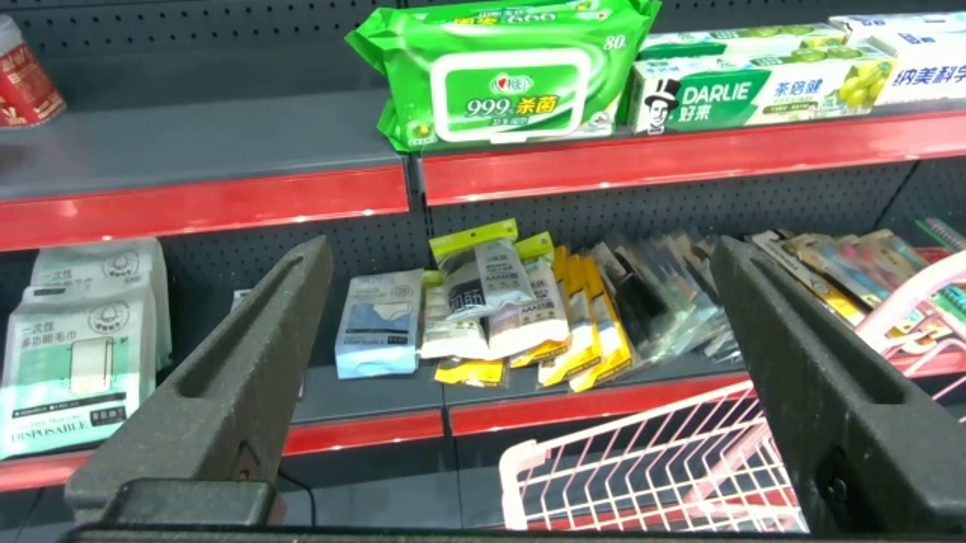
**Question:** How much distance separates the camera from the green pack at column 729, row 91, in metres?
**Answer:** Approximately 0.415 metres.

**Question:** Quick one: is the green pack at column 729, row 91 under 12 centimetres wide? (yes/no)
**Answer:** Yes.

